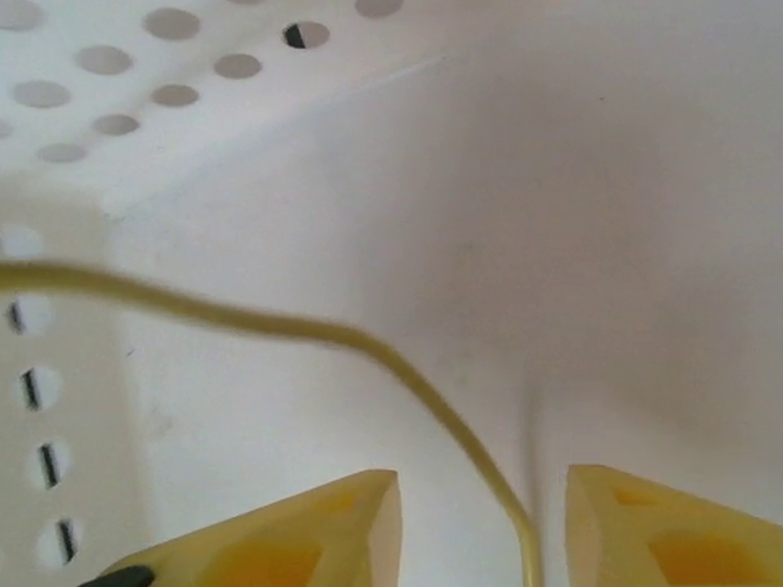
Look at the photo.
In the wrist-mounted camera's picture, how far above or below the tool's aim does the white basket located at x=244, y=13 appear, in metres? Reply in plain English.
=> From the hand camera's perspective, the white basket located at x=244, y=13 is offset from the gripper centerline by 0.063 metres up.
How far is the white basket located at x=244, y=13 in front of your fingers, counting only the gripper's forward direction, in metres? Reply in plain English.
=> Along where the gripper points, the separation between its tips and the white basket located at x=244, y=13 is 0.041 metres.
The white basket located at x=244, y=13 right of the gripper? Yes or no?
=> no
